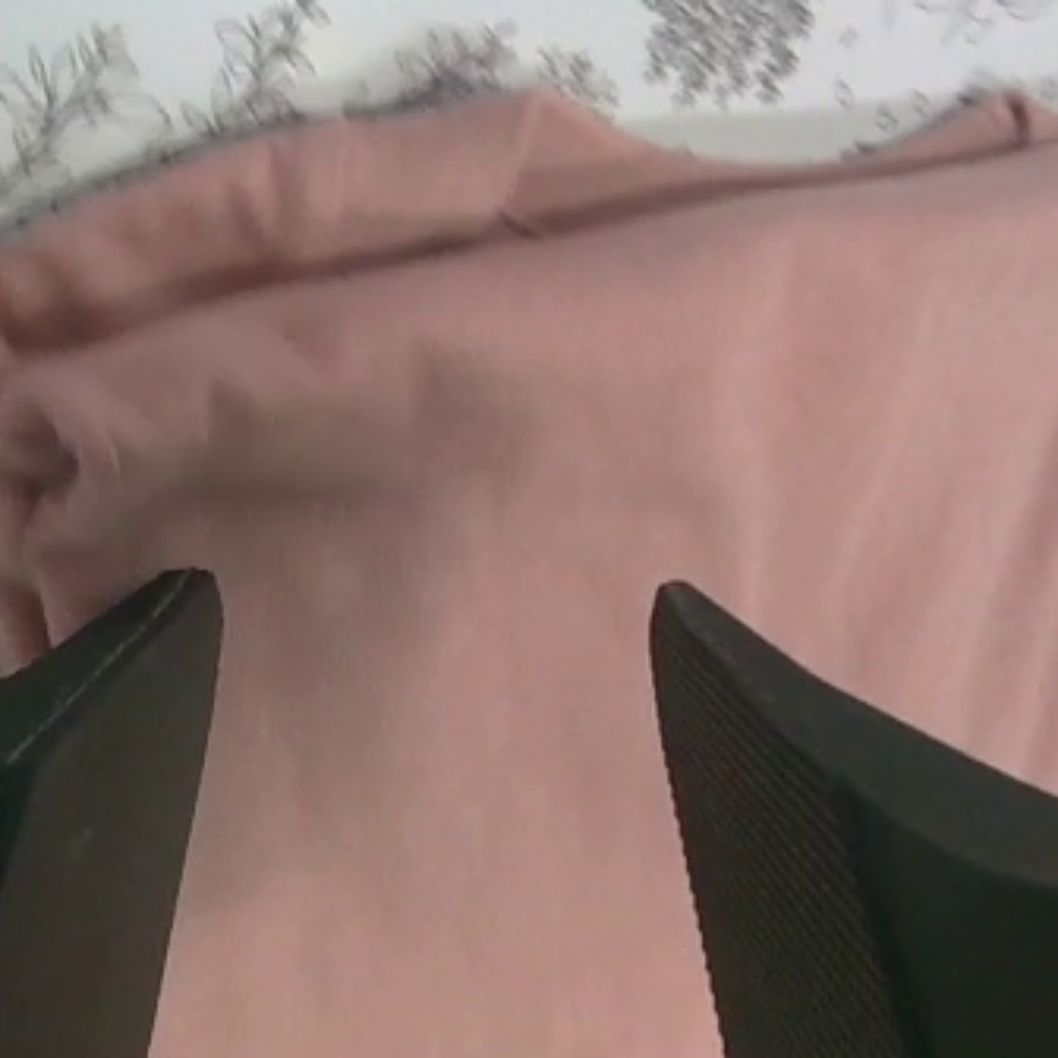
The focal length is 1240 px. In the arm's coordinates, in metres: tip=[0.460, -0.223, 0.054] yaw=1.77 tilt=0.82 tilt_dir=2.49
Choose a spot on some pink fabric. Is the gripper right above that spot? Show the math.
Pink fabric: pixel (483, 369)
Going straight down, the gripper lands at: (339, 550)
Offset right in the picture ≈ 0.019 m
Offset up in the picture ≈ 0.023 m
Picture right, in the arm's axes = (cos(yaw), sin(yaw)) = (cos(1.77), sin(1.77)) = (-0.198, 0.980)
Picture up, in the arm's axes = (-sin(yaw), cos(yaw)) = (-0.980, -0.198)
Move = offset right × picture right + offset up × picture up = 0.019 × (-0.198, 0.980) + 0.023 × (-0.980, -0.198) = (-0.026, 0.014) m
New position = tip + move = (0.460, -0.223) + (-0.026, 0.014) = (0.434, -0.209) m
Distance to move = √((-0.026)² + 0.014²) = 0.030 m
Lined up (within 0.02 m)? 0.030 ≥ 0.02, so no
